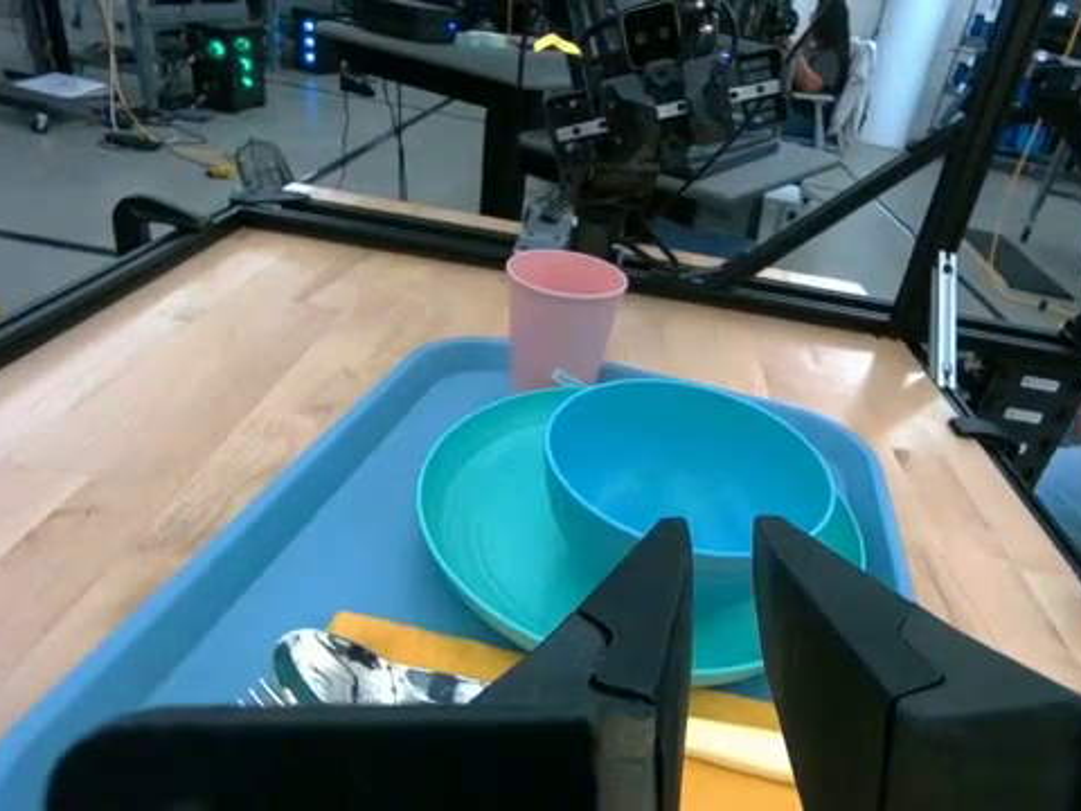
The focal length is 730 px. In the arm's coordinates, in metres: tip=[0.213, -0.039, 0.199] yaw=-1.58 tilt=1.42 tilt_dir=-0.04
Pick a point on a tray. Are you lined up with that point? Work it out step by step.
Tray: pixel (318, 553)
Spot straight below the gripper: below the image
Gap right in the image ~ -0.144 m
Gap up in the image ~ 0.219 m
Image right, in the arm's axes = (cos(yaw), sin(yaw)) = (cos(-1.58), sin(-1.58)) = (-0.009, -1.000)
Image up, in the arm's axes = (-sin(yaw), cos(yaw)) = (1.000, -0.009)
Move = gap right * image right + gap up * image up = -0.144 * (-0.009, -1.000) + 0.219 * (1.000, -0.009) = (0.220, 0.142) m
New position = tip + move = (0.213, -0.039) + (0.220, 0.142) = (0.433, 0.103) m
Distance to move = sqrt(0.220**2 + 0.142**2) = 0.262 m
Lined up (within 0.02 m)? 0.262 >= 0.02, so no
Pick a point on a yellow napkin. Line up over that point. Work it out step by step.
Yellow napkin: pixel (440, 645)
Spot straight below the gripper: below the image
Gap right in the image ~ -0.065 m
Gap up in the image ~ 0.162 m
Image right, in the arm's axes = (cos(yaw), sin(yaw)) = (cos(-1.58), sin(-1.58)) = (-0.009, -1.000)
Image up, in the arm's axes = (-sin(yaw), cos(yaw)) = (1.000, -0.009)
Move = gap right * image right + gap up * image up = -0.065 * (-0.009, -1.000) + 0.162 * (1.000, -0.009) = (0.163, 0.064) m
New position = tip + move = (0.213, -0.039) + (0.163, 0.064) = (0.376, 0.025) m
Distance to move = sqrt(0.163**2 + 0.064**2) = 0.175 m
Lined up already (within 0.02 m)? 0.175 >= 0.02, so no
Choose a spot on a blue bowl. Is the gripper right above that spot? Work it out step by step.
Blue bowl: pixel (665, 449)
Spot straight below the gripper: below the image
Gap right in the image ~ 0.034 m
Gap up in the image ~ 0.293 m
Image right, in the arm's axes = (cos(yaw), sin(yaw)) = (cos(-1.58), sin(-1.58)) = (-0.009, -1.000)
Image up, in the arm's axes = (-sin(yaw), cos(yaw)) = (1.000, -0.009)
Move = gap right * image right + gap up * image up = 0.034 * (-0.009, -1.000) + 0.293 * (1.000, -0.009) = (0.293, -0.037) m
New position = tip + move = (0.213, -0.039) + (0.293, -0.037) = (0.506, -0.076) m
Distance to move = sqrt(0.293**2 + (-0.037)**2) = 0.295 m
Lined up (within 0.02 m)? 0.295 >= 0.02, so no
